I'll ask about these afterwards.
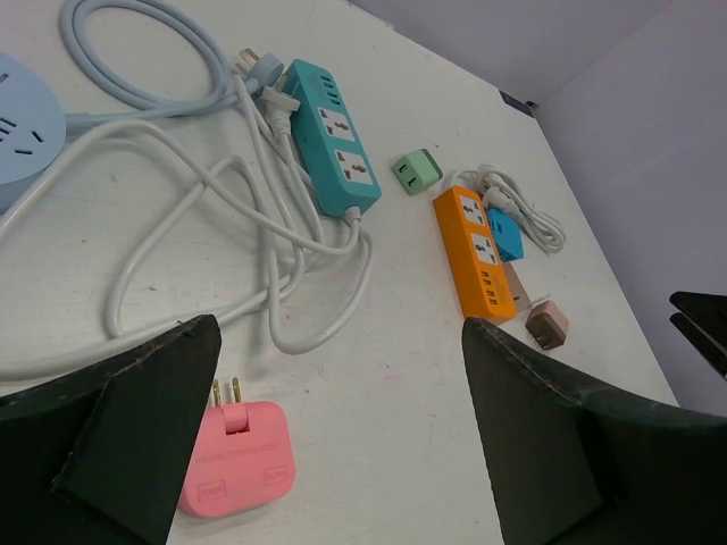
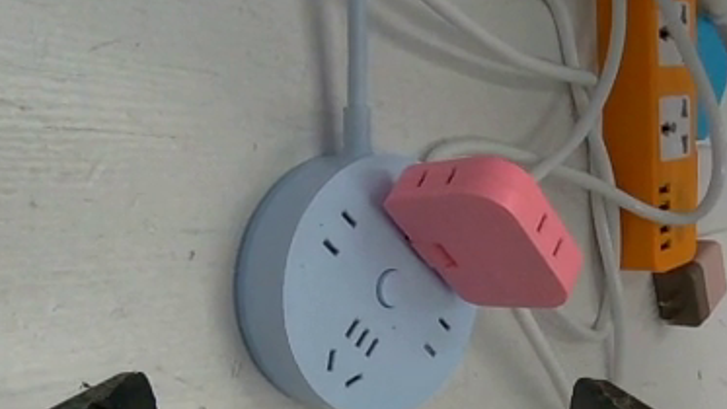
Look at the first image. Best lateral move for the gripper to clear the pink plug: right.
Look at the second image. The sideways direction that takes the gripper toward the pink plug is right.
